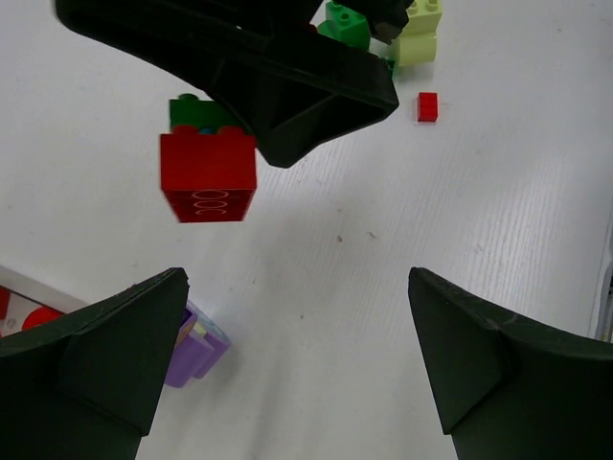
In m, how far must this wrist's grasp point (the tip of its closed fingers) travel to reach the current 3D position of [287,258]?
0.16

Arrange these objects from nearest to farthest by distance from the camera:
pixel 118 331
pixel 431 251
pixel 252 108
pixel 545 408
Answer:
1. pixel 545 408
2. pixel 118 331
3. pixel 252 108
4. pixel 431 251

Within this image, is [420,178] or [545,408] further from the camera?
[420,178]

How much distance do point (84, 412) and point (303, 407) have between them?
0.23 m

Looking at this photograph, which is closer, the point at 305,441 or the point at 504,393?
the point at 504,393

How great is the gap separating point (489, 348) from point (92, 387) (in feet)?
0.30

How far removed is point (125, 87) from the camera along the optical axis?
354 mm

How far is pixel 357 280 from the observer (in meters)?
0.30

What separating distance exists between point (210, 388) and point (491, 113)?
1.094 ft

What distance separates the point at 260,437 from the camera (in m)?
0.28

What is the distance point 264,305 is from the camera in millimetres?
304

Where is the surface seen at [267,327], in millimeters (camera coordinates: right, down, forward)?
(-33, 74, 300)

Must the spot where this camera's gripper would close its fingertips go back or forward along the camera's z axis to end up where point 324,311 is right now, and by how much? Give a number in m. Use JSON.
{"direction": "forward", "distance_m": 0.151}

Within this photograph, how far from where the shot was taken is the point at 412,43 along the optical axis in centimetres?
31.0

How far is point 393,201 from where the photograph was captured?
318 mm

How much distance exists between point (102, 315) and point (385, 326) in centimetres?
23.6

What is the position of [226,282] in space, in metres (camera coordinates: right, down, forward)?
(-0.068, 0.039, 0.310)

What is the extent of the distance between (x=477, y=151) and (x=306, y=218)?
6.27 inches

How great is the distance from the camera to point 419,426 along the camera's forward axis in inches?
11.00

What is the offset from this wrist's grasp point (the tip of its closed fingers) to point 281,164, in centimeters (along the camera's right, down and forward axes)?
(-0.8, -5.0, 3.1)

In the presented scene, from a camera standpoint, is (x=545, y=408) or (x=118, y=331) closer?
(x=545, y=408)

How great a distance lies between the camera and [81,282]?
12.41 inches

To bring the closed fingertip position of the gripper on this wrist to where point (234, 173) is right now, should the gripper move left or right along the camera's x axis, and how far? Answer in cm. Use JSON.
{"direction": "left", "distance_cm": 1.9}

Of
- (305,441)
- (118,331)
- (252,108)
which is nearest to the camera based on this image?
(118,331)

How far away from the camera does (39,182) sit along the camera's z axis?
33.6cm

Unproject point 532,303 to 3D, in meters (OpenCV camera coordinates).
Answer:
(0.177, 0.054, 0.295)

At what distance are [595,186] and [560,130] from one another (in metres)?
0.06
